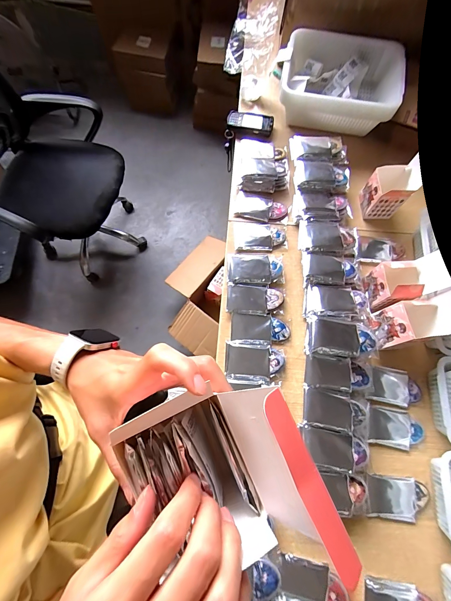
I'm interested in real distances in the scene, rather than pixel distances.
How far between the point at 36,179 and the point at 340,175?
1097 millimetres

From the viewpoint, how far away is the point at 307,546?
0.603 m

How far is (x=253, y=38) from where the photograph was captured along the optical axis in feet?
3.081

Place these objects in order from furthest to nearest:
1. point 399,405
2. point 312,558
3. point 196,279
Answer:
point 196,279
point 399,405
point 312,558

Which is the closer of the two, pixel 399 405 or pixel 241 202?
pixel 399 405

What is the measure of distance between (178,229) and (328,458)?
1.355 m

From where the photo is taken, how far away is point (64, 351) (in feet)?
0.831

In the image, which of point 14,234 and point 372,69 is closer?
point 372,69

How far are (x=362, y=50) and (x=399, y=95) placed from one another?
0.195m

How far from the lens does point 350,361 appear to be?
66.6cm

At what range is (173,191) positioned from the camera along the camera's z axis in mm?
1693

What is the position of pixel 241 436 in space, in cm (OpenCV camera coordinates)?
(1.1, 9.8, 20.1)

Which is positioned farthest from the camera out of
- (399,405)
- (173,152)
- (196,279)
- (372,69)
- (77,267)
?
(173,152)

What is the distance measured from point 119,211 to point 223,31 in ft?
3.355

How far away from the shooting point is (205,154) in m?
1.731

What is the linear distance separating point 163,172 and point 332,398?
5.346 ft

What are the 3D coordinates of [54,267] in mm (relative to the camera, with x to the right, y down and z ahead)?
(-949, -182, 1557)

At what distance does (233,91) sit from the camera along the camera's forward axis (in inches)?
57.59

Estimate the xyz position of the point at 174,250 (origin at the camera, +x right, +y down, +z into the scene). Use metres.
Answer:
(-0.287, -0.285, 1.591)

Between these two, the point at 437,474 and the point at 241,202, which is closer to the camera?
the point at 437,474

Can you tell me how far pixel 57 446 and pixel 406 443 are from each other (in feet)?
2.322

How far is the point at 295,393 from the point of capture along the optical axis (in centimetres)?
69.9

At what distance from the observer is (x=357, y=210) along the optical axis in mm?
812
